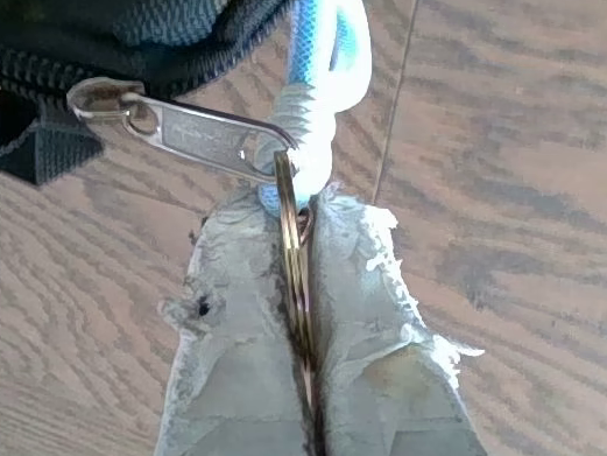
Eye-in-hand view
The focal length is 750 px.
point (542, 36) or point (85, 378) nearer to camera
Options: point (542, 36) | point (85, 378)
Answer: point (542, 36)
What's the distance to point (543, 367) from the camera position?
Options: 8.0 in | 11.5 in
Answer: 11.5 in
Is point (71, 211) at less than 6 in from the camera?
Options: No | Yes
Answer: No
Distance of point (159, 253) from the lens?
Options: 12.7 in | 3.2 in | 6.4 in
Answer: 12.7 in
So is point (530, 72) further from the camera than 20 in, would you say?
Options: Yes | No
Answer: No
